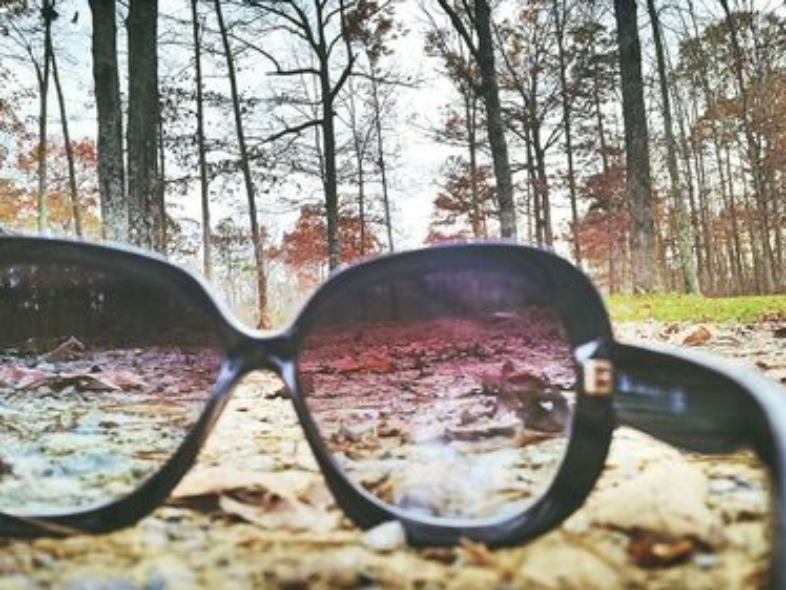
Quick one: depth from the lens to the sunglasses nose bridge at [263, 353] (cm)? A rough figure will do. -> Roughly 12 cm.
